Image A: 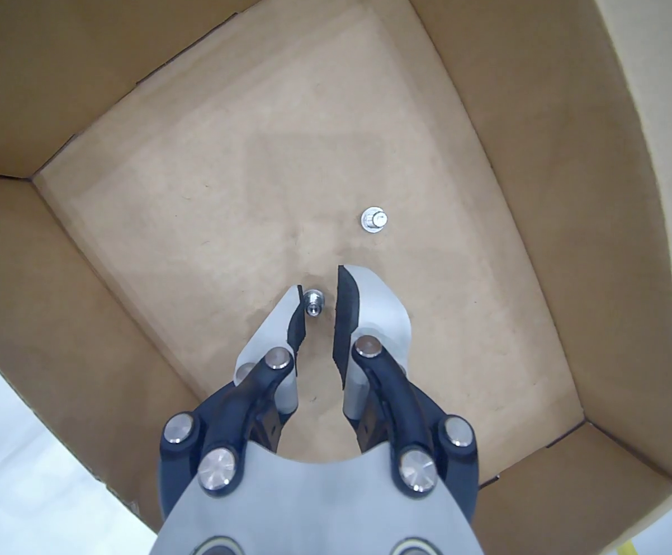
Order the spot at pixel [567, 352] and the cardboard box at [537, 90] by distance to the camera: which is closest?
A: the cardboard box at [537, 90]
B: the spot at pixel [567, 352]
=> A: the cardboard box at [537, 90]
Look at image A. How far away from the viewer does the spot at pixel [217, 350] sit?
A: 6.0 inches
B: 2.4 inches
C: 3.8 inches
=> A: 6.0 inches
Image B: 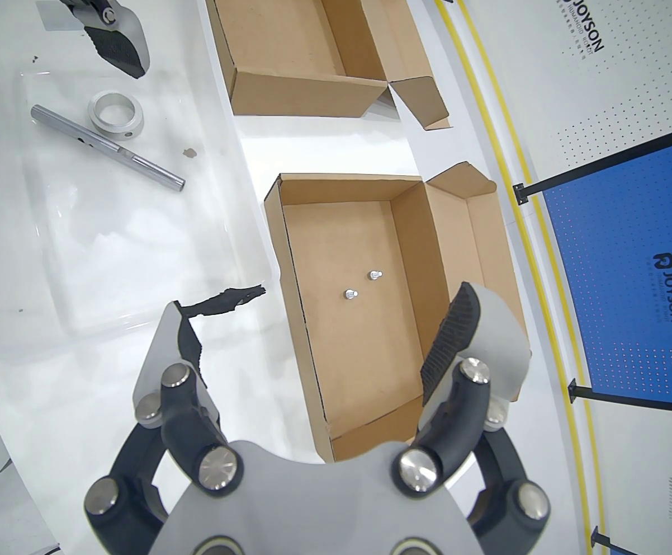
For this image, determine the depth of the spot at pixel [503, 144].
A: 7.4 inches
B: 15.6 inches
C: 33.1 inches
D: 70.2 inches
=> D: 70.2 inches
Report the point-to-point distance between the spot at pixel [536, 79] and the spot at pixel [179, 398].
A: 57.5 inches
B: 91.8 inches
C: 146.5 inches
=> B: 91.8 inches
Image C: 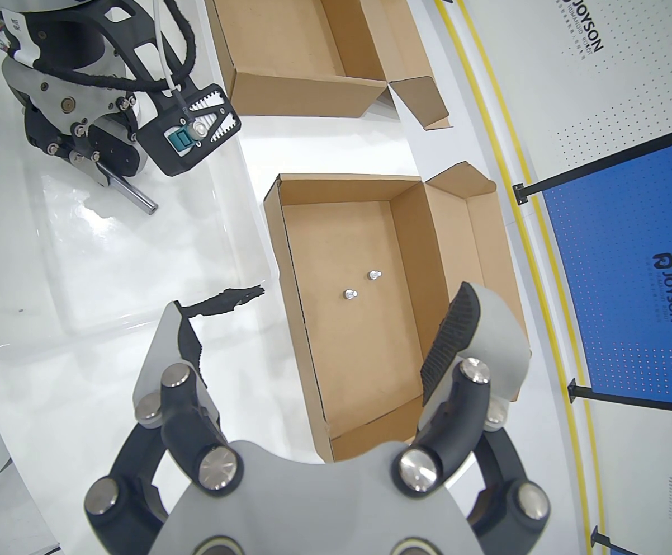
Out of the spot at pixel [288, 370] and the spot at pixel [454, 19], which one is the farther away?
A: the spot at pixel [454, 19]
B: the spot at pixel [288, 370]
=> A: the spot at pixel [454, 19]
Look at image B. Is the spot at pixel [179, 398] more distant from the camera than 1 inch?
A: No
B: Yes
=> B: Yes
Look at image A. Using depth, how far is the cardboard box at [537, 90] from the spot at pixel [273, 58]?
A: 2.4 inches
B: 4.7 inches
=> B: 4.7 inches
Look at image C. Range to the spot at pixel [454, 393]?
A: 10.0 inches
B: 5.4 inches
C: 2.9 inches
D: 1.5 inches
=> C: 2.9 inches
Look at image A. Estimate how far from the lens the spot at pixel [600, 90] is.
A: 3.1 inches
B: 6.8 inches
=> A: 3.1 inches
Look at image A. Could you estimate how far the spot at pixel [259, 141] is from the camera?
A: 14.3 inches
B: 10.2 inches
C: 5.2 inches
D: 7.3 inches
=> C: 5.2 inches
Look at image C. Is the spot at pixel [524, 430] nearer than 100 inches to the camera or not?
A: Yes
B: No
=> A: Yes
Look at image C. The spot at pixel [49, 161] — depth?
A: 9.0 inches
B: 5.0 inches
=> A: 9.0 inches
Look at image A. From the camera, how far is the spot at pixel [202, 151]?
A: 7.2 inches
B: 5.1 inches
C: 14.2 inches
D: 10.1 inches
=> B: 5.1 inches
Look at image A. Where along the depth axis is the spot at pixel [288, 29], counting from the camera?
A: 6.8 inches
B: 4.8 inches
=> B: 4.8 inches
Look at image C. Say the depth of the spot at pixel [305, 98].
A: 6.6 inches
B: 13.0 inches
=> B: 13.0 inches
